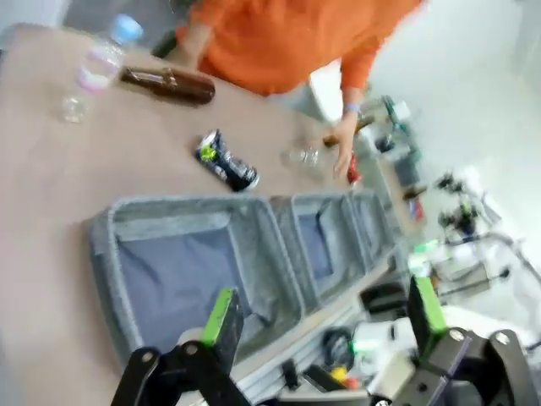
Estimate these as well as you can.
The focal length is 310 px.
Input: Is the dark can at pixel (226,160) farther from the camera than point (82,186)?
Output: Yes.
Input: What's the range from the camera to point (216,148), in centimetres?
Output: About 53.1 centimetres.
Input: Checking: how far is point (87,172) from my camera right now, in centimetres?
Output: About 35.9 centimetres.
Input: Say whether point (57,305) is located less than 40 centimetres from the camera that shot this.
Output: Yes.
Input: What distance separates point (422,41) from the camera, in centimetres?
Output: About 245.9 centimetres.
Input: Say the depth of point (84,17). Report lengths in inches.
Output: About 54.3 inches.
